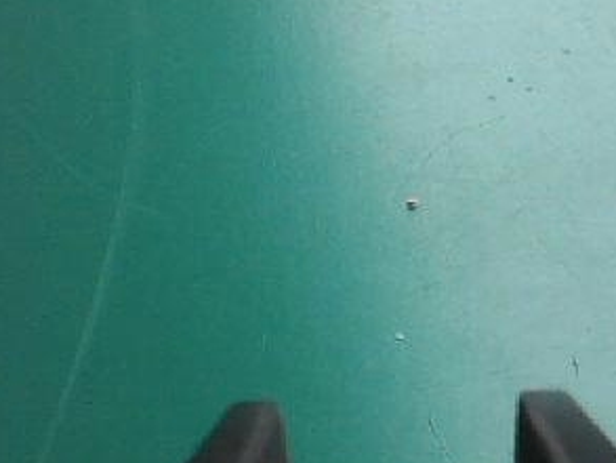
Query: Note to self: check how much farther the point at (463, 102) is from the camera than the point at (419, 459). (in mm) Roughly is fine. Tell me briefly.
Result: The point at (463, 102) is farther by 89 millimetres.
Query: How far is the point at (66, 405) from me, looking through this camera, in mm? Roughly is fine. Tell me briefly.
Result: The point at (66, 405) sits about 372 millimetres away.
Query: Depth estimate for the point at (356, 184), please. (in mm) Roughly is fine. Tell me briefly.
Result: Roughly 405 millimetres.
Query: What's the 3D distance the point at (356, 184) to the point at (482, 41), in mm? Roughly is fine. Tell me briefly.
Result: Estimated: 91 millimetres.
